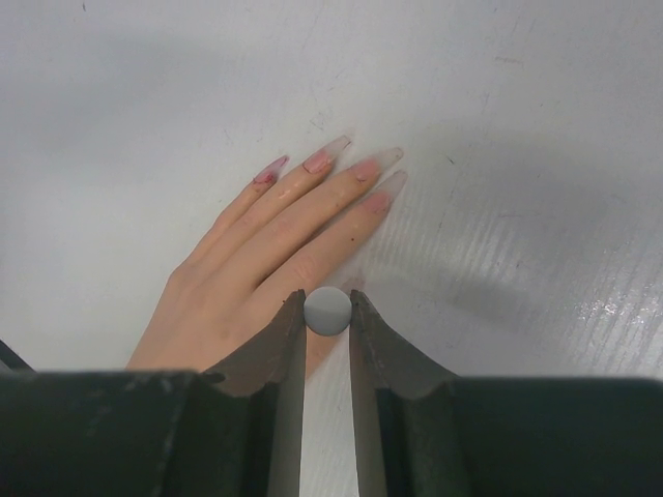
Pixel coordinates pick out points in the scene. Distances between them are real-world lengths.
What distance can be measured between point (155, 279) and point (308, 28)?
16.6 centimetres

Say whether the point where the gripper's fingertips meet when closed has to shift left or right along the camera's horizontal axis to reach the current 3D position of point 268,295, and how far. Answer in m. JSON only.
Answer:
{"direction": "left", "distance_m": 0.026}

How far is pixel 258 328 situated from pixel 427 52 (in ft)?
0.450

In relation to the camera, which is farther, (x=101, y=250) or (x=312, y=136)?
(x=101, y=250)

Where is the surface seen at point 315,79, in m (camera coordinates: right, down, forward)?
(-0.008, -0.085, 0.196)

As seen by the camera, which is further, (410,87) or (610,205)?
(410,87)

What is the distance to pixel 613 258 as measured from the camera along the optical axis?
13.8 centimetres

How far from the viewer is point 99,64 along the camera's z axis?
10.94 inches

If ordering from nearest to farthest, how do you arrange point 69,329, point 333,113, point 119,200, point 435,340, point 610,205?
point 610,205
point 435,340
point 333,113
point 119,200
point 69,329

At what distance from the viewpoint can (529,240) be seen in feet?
0.494

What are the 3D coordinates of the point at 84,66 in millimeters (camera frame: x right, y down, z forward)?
(-178, -134, 286)

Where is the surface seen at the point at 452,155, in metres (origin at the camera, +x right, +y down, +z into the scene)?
(0.049, -0.040, 0.165)

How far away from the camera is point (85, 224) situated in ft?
0.922

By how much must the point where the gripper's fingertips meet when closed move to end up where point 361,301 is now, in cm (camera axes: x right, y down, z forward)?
(1.0, -0.2, -2.0)

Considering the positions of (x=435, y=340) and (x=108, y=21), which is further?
(x=108, y=21)

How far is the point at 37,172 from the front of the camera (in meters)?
0.312

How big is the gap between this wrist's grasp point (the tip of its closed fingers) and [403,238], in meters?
0.046

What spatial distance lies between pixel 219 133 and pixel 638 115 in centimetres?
19.0

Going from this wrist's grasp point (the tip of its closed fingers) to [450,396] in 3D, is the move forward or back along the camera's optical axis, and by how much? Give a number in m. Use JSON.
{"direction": "back", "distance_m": 0.114}

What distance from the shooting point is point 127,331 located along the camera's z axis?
0.257m

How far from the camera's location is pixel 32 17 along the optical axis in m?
0.322

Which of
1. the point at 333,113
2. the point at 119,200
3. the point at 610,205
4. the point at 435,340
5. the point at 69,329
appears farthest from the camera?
the point at 69,329

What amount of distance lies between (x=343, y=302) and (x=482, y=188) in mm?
75

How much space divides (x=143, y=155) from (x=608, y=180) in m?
0.246

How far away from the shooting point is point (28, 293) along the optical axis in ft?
1.033

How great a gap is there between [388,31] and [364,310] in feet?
0.429

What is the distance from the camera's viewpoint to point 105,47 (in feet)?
0.903
